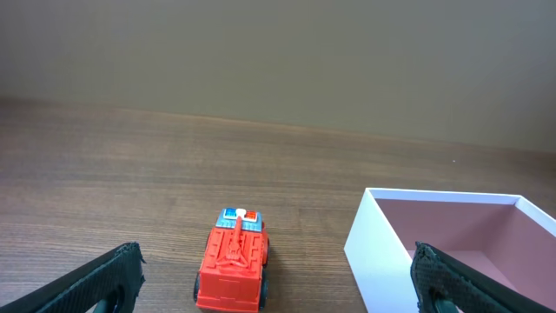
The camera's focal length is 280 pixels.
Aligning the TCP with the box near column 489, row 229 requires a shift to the right.
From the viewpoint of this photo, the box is 32.9 cm away.
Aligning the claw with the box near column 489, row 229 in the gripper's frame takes 24.9 cm right and 14.8 cm down.
